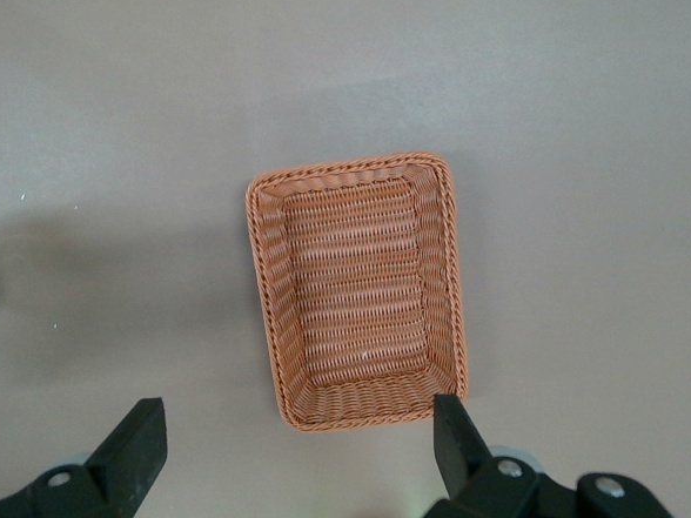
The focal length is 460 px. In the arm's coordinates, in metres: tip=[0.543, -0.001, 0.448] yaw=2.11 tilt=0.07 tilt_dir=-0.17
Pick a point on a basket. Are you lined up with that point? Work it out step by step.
Basket: pixel (353, 239)
Spot straight below the gripper: (334, 227)
Offset right in the picture ≈ 0.024 m
Offset up in the picture ≈ -0.015 m
Picture right, in the arm's axes = (cos(yaw), sin(yaw)) = (cos(2.11), sin(2.11)) = (-0.513, 0.858)
Picture up, in the arm's axes = (-sin(yaw), cos(yaw)) = (-0.858, -0.513)
Move = offset right * picture right + offset up * picture up = 0.024 * (-0.513, 0.858) + (-0.015) * (-0.858, -0.513) = (0.001, 0.028) m
New position = tip + move = (0.543, -0.001) + (0.001, 0.028) = (0.544, 0.027) m
Distance to move = sqrt(0.001^2 + 0.028^2) = 0.028 m
Lined up (within 0.02 m)? 0.028 >= 0.02, so no
